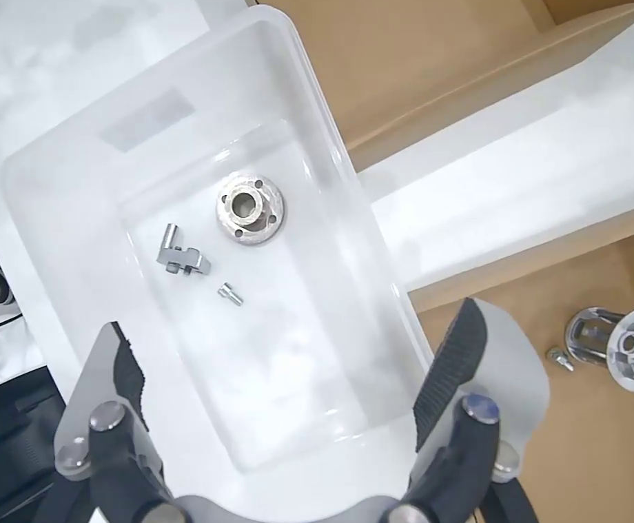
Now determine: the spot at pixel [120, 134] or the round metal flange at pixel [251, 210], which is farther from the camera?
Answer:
It's the round metal flange at pixel [251, 210].
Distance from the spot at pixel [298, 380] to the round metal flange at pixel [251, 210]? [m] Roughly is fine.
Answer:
It comes to 0.15 metres.
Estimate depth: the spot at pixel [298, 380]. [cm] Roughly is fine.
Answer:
The depth is 28 centimetres.
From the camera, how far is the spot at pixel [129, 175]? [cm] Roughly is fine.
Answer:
Roughly 29 centimetres.
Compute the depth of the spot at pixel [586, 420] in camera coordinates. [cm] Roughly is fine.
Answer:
Close to 26 centimetres.
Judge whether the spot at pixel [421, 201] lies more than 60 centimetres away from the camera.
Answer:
nope
